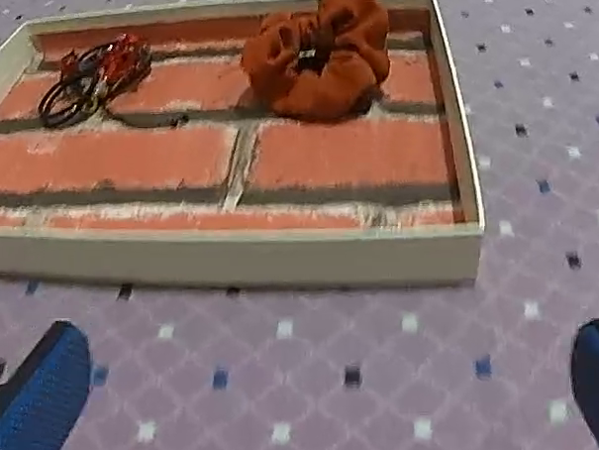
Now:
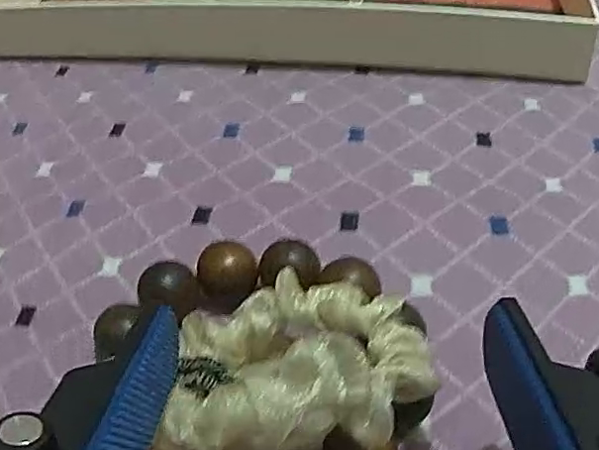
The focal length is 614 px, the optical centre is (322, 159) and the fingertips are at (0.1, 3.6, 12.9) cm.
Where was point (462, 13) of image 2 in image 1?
[330, 236]
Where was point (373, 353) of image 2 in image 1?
out of view
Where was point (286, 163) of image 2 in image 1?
[151, 416]
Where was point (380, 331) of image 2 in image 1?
out of view
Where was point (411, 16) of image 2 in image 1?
[274, 244]
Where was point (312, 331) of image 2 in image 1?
out of view
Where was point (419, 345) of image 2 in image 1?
out of view
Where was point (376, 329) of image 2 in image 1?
out of view
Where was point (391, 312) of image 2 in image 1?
out of view
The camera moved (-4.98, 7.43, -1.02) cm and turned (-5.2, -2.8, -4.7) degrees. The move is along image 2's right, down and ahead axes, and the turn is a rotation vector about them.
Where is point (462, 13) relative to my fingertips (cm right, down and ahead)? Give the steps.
Same point in image 1: (330, 236)
Lens distortion: small
Corrected for the turn = (330, 236) rotated by (5.2, 2.8, 4.7) degrees = (356, 182)
Disparity in y = 182 − 13 = 169 px
Pixels from centre = 182 − 159 = 23 px
Depth = (focal length × move down − pixels from centre × move ahead) ÷ disparity = (614 × 7.43 − 23 × (-1.02)) ÷ 169 = (4562.02 − (-23.46)) ÷ 169 = 4585.48 ÷ 169 = 27.1 cm
Right of the camera ≈ 6.5 cm
Down from the camera ≈ -6.7 cm
Offset = (right, down, depth) − fingertips = (6.5, -6.7, 27.1) − (0.1, 3.6, 12.9) = (6.4, -10.3, 14.2) cm
Between the fingers? no
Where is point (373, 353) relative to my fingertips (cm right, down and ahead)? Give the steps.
Same point in image 1: out of view, so can't triangulate
Estimated depth ≈ 14.1 cm
Right of the camera = (x − centre x) × depth ÷ focal length = (373 − 322) × 14.1 ÷ 614 = 1.2 cm
Down from the camera = (y − centre y) × depth ÷ focal length = (353 − 159) × 14.1 ÷ 614 = 4.5 cm
Offset = (right, down, depth) − fingertips = (1.2, 4.5, 14.1) − (0.1, 3.6, 12.9) = (1.1, 0.9, 1.2) cm
Between the fingers? maybe
